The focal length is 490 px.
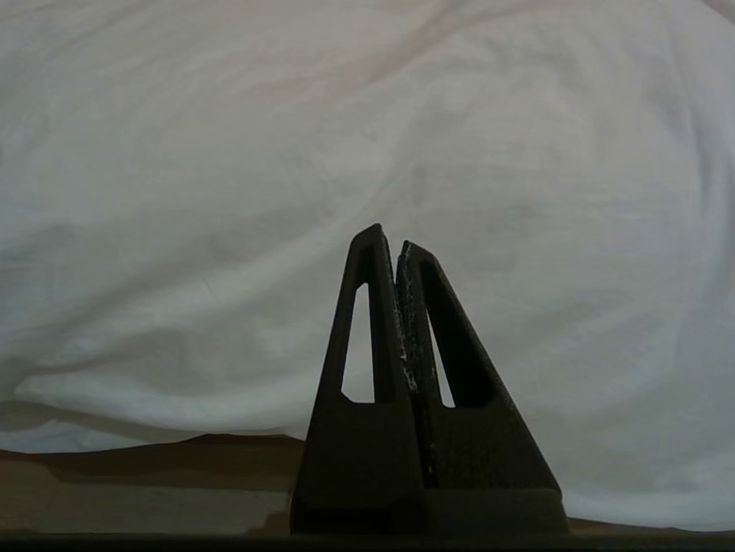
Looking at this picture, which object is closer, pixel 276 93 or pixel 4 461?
pixel 276 93

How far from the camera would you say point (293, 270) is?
0.30 m

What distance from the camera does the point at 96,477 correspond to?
0.74 meters

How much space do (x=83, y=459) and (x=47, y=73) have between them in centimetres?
63.8

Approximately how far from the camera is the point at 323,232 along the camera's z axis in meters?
0.30

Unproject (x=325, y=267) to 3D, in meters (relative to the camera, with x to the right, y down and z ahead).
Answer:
(-0.026, -0.005, 0.300)

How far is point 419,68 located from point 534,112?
8.2 cm

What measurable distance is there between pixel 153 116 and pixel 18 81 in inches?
4.49

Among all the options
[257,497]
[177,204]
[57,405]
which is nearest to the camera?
[177,204]

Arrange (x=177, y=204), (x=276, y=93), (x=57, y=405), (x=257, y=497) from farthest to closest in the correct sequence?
(x=257, y=497)
(x=57, y=405)
(x=276, y=93)
(x=177, y=204)

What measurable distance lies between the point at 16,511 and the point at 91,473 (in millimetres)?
106

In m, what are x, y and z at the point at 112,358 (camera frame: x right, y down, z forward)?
(-0.168, 0.054, 0.321)

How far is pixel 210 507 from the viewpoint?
717 millimetres

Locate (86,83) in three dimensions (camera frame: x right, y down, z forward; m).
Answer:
(-0.189, -0.129, 0.326)

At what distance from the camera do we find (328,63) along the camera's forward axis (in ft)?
1.11

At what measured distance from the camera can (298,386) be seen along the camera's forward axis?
318 mm

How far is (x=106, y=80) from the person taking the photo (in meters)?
0.33

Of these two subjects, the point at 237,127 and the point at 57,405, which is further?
the point at 57,405

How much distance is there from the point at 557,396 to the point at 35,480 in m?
0.80

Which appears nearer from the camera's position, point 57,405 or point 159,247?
point 159,247

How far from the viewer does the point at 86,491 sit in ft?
2.39

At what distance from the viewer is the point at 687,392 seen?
288 mm

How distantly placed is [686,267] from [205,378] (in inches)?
12.01
